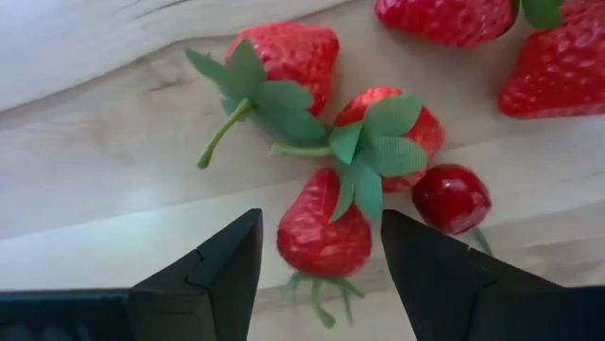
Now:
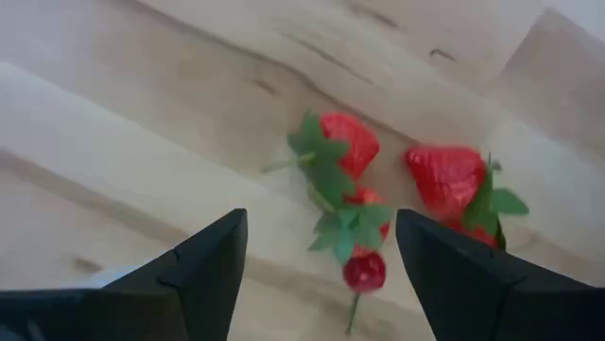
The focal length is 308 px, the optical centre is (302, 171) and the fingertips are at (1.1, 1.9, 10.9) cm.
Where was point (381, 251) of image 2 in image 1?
[450, 162]
